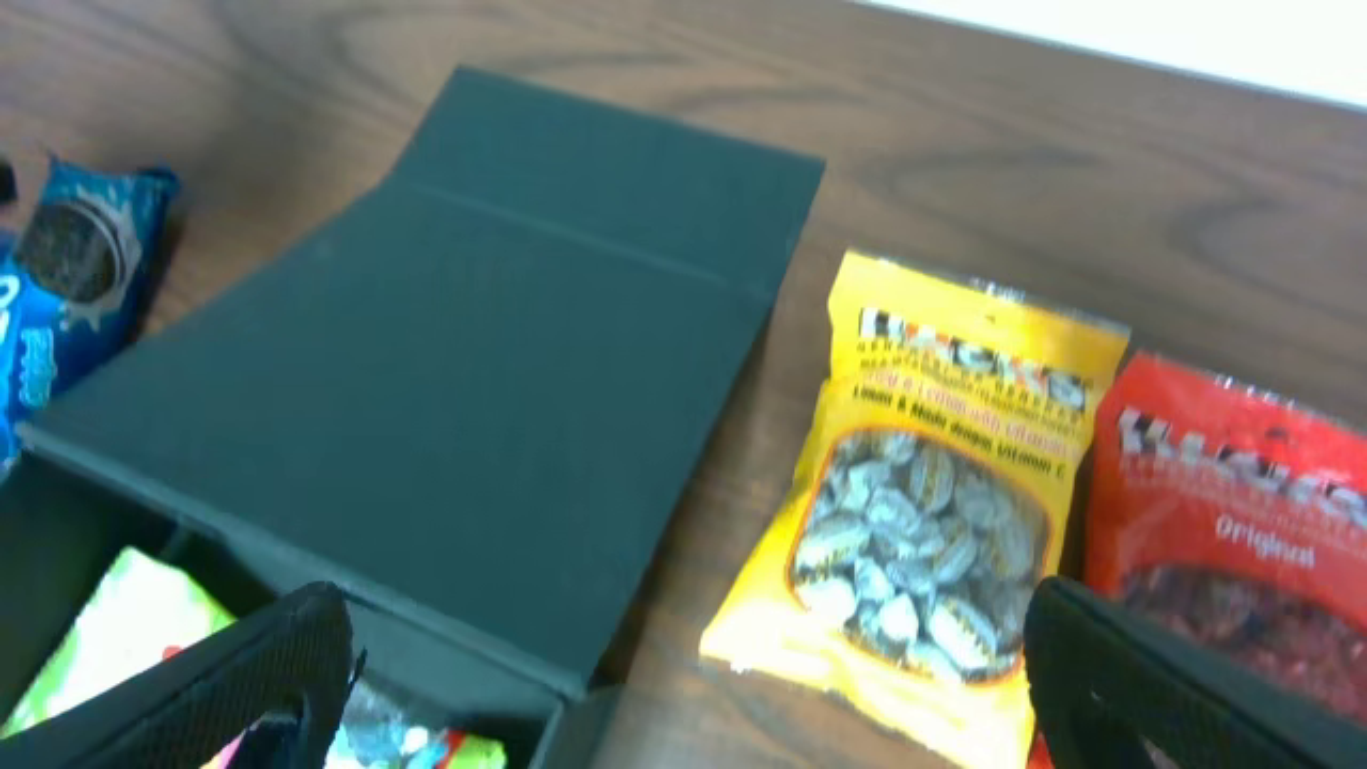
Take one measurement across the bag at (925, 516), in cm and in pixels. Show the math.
Real size ≈ 16.7 cm
Edge pixels: (861, 707), (1003, 288)
Size in pixels = √((1003 - 861)² + (707 - 288)²) = 442 px
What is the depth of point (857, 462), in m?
0.245
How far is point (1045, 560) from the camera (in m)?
0.234
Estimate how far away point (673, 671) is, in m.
0.253
